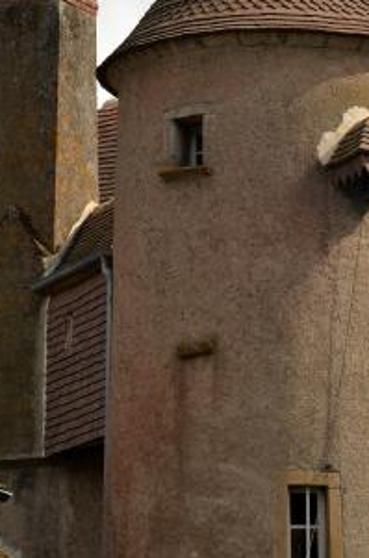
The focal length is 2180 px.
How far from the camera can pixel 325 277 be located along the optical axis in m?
19.8

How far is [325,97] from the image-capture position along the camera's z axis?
20.2 m

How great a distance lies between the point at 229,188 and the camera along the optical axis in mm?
20093

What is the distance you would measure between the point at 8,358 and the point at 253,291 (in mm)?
4315

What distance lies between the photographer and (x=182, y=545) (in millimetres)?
19609

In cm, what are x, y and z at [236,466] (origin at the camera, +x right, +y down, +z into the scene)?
(46, 167, 1952)

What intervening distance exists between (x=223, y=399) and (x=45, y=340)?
3.87 metres

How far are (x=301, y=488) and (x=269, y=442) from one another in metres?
0.50

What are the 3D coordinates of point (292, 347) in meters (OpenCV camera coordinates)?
(0.97, 0.62, 19.62)

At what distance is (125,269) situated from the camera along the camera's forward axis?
2079 centimetres

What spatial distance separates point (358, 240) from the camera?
19991 mm

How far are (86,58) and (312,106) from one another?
15.9ft

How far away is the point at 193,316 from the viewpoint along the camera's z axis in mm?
19986

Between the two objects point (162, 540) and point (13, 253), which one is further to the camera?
point (13, 253)

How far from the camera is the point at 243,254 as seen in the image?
19899 mm

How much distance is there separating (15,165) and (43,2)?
1873 mm

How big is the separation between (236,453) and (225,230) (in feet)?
6.76

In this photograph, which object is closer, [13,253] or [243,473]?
[243,473]

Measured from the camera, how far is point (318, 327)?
775 inches

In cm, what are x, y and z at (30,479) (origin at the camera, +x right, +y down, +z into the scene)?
(-158, 205, 2248)
